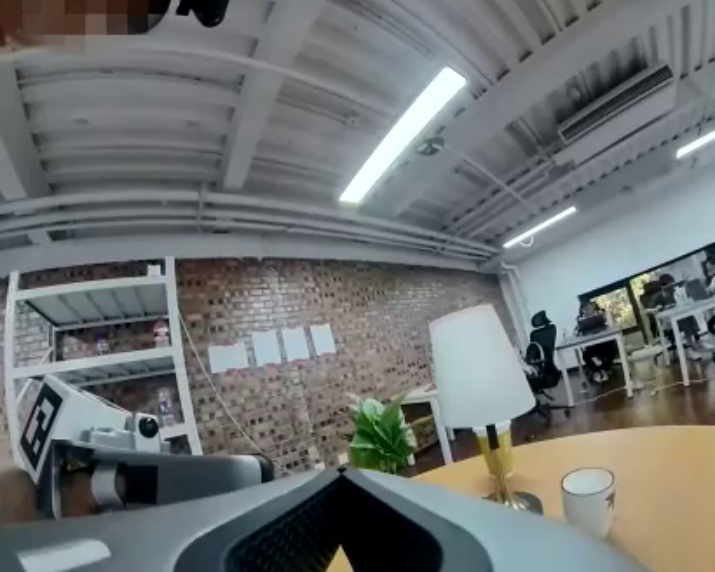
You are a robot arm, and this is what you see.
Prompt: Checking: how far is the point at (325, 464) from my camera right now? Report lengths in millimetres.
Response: approx. 1985 mm

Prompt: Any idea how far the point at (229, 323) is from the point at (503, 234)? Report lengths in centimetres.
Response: approx. 518.6 cm

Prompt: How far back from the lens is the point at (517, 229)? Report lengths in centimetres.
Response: approx. 485.7 cm

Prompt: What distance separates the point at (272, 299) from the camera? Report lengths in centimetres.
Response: approx. 242.0 cm

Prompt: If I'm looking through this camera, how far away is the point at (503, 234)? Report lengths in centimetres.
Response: approx. 505.9 cm

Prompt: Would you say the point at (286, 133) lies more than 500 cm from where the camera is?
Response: no

